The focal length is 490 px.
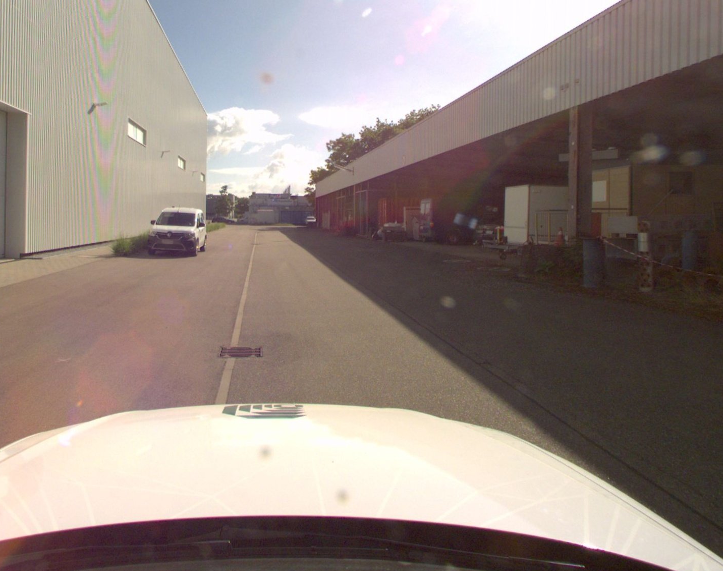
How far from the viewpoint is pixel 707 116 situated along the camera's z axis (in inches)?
762

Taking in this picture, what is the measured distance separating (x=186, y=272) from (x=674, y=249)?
11.3 m

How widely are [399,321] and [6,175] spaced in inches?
506

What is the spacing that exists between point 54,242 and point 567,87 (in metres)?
15.8

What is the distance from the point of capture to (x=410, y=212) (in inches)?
1160

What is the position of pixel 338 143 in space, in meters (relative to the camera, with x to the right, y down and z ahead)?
(-3.66, -20.81, 72.26)

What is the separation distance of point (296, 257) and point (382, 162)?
514 inches

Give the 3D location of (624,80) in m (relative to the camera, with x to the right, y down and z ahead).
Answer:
(5.02, -4.04, 10.57)

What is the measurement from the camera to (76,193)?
55.2 ft

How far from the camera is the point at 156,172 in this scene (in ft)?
100

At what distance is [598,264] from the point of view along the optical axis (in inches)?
425

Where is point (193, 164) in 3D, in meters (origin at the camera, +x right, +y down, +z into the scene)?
(-17.42, -12.16, 47.53)

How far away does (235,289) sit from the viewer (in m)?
10.4

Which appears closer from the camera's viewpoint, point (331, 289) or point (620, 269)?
point (331, 289)

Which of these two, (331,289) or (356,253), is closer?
(331,289)

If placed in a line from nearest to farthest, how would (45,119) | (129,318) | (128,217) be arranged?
(129,318), (45,119), (128,217)

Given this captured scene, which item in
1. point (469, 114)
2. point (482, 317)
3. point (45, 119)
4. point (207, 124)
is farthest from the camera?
point (207, 124)

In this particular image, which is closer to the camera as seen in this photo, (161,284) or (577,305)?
(577,305)

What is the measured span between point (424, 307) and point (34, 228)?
12.5m

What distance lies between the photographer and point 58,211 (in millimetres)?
15317

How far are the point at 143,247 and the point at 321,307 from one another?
12.5 m

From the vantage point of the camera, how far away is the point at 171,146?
3585 centimetres

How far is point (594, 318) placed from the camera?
787 centimetres
